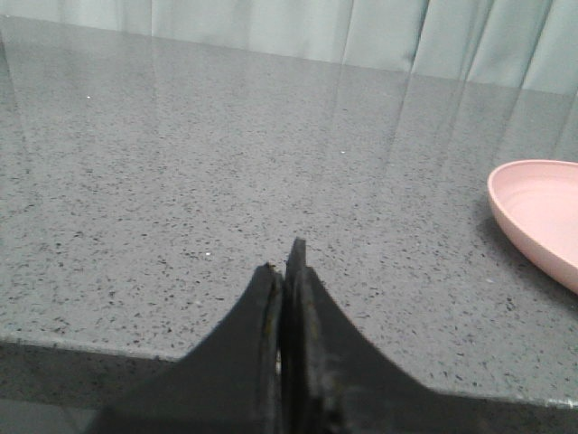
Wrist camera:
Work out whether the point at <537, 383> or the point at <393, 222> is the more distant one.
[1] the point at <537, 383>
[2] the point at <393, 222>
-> 2
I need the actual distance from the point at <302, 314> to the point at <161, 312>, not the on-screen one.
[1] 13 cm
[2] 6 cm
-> 1
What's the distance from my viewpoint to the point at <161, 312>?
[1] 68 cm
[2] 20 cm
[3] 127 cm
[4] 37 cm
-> 2
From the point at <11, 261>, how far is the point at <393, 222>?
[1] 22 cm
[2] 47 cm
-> 1
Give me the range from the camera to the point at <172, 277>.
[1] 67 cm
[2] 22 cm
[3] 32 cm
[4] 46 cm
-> 2
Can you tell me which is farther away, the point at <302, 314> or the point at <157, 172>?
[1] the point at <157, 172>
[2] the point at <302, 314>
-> 1
